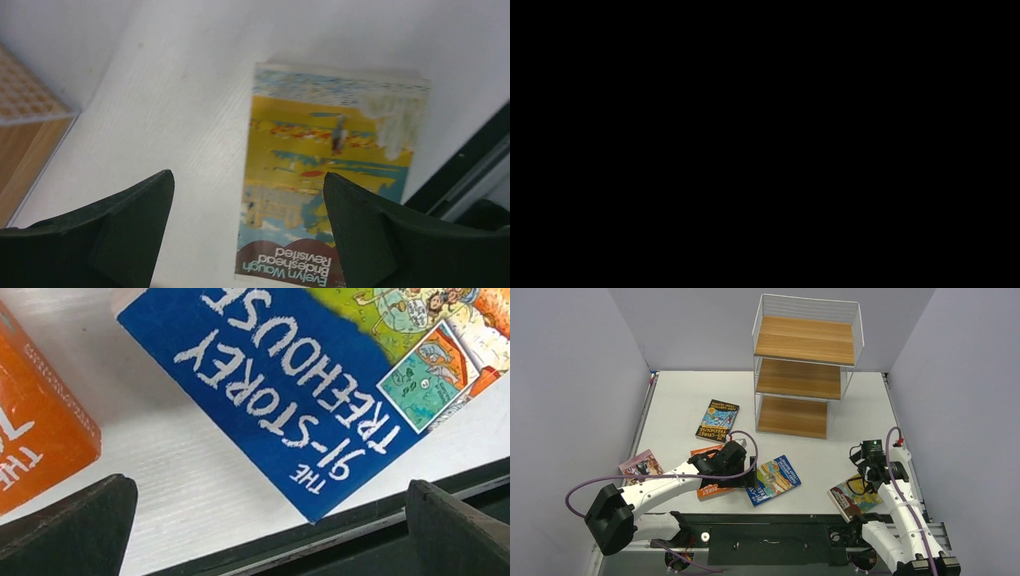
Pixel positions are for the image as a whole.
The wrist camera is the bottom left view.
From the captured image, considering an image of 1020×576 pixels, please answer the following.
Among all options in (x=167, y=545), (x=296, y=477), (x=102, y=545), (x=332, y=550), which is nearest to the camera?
(x=102, y=545)

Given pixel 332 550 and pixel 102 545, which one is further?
pixel 332 550

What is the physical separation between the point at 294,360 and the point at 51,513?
0.100 metres

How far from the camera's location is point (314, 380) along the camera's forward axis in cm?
18.2

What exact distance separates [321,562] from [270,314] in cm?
16.0

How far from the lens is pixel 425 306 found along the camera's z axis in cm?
18.2

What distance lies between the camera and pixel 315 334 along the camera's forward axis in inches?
6.83

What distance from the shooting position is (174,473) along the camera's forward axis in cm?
21.4

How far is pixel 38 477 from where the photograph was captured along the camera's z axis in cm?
17.1

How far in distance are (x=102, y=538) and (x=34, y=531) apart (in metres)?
0.031

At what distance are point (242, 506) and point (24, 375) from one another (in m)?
0.117

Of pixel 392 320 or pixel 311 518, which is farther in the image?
pixel 311 518

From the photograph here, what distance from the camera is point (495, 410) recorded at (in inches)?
9.95

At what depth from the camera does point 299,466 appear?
20.0 cm

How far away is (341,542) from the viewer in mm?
272

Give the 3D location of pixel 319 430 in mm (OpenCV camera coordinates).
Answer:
(27, -1, 194)

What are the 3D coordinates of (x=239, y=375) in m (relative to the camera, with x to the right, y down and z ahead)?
(-0.005, -0.020, 0.172)
